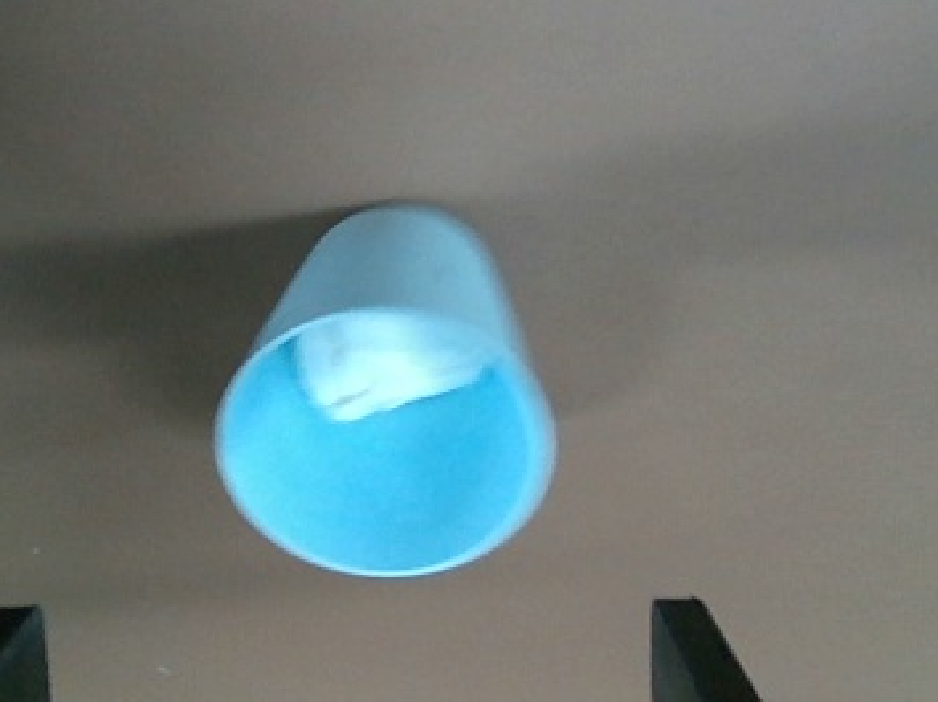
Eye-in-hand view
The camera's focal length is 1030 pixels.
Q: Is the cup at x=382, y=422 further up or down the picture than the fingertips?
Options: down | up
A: up
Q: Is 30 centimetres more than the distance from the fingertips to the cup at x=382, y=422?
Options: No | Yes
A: Yes
